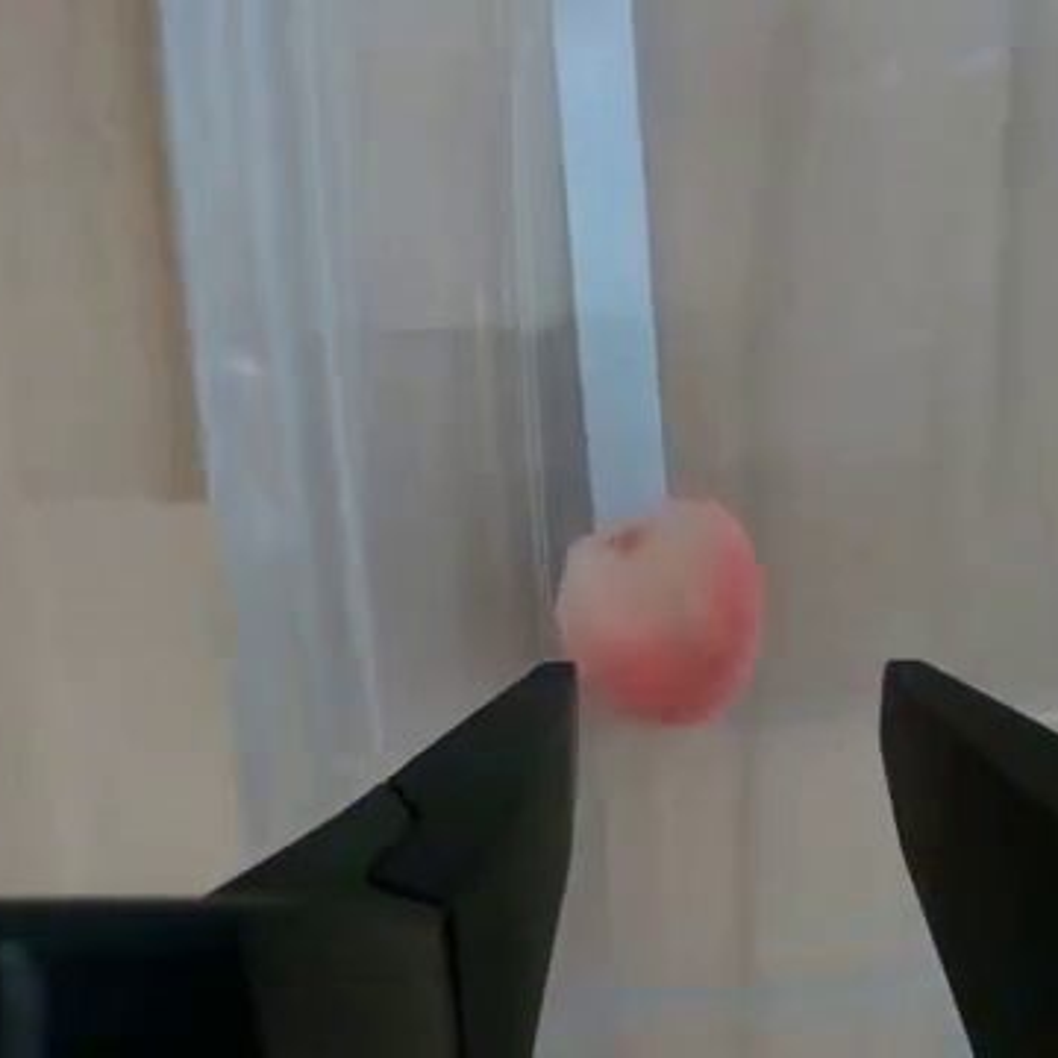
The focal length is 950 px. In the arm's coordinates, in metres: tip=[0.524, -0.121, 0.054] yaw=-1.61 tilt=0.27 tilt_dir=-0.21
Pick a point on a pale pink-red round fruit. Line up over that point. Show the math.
Pale pink-red round fruit: at (665, 577)
Where the gripper would land: (713, 631)
Gap right in the picture ~ -0.007 m
Gap up in the picture ~ 0.009 m
Picture right, in the arm's axes = (cos(yaw), sin(yaw)) = (cos(-1.61), sin(-1.61)) = (-0.039, -0.999)
Picture up, in the arm's axes = (-sin(yaw), cos(yaw)) = (0.999, -0.039)
Move = gap right * picture right + gap up * picture up = -0.007 * (-0.039, -0.999) + 0.009 * (0.999, -0.039) = (0.009, 0.007) m
New position = tip + move = (0.524, -0.121) + (0.009, 0.007) = (0.533, -0.114) m
Length of the move = sqrt(0.009**2 + 0.007**2) = 0.011 m
Already lined up (within 0.02 m)? 0.011 < 0.02, so yes
